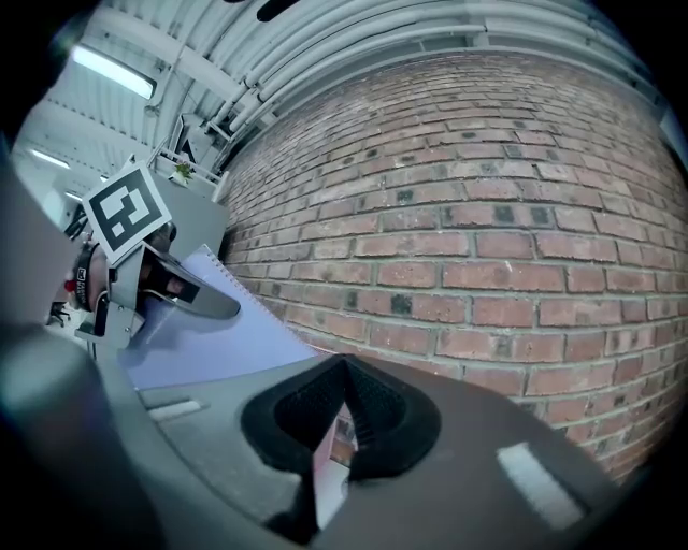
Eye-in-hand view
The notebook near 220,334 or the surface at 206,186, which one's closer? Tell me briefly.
It looks like the notebook near 220,334 is nearer.
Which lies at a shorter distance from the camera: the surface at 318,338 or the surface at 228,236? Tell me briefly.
The surface at 318,338, it seems.
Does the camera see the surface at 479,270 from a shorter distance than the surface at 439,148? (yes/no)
Yes
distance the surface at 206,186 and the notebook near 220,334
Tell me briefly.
About 57.4 in, straight-line.
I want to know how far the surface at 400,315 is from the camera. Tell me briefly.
11.2 in from the camera.
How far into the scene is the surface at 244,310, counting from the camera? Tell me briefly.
The surface at 244,310 sits about 7.5 in away.
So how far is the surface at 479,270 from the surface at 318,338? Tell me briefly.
My estimate is 14.0 in.
